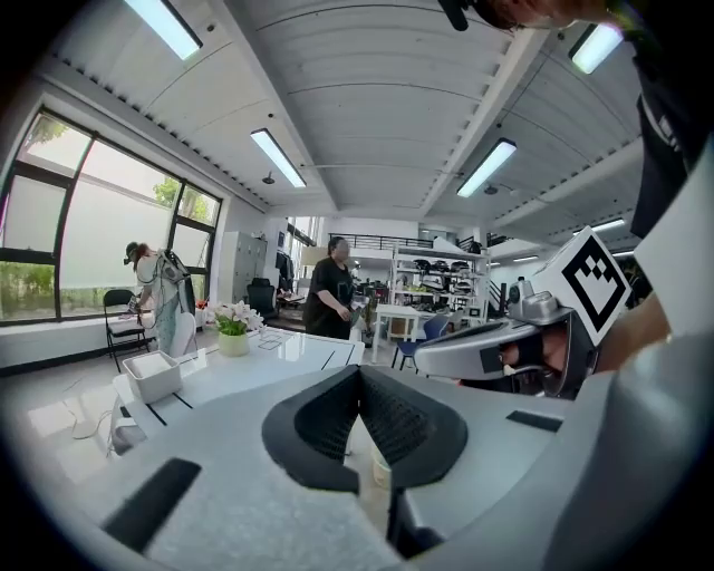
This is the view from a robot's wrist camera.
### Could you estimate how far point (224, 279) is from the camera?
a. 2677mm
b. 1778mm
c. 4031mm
a

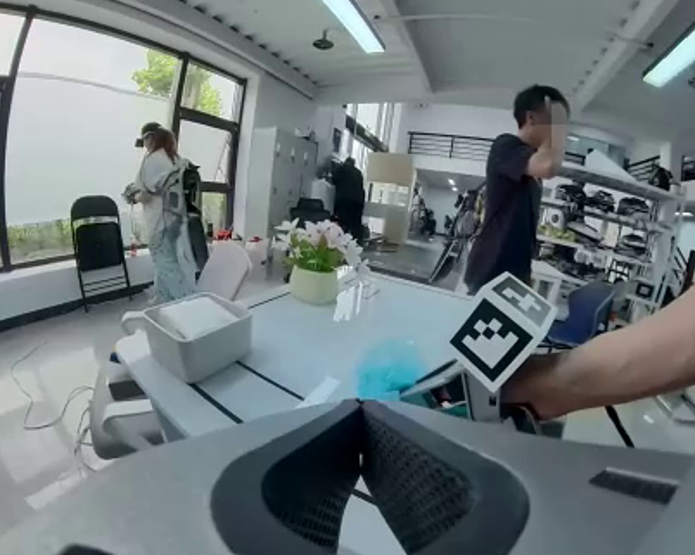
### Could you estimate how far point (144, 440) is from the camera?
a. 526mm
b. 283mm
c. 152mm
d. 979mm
a

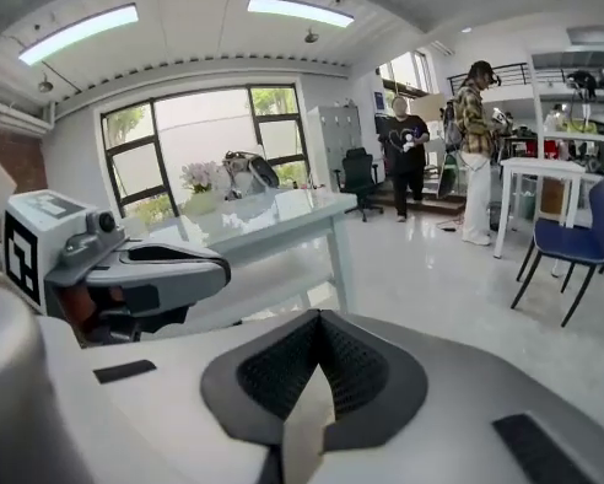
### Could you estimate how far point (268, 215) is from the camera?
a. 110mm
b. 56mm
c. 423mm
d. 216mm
c

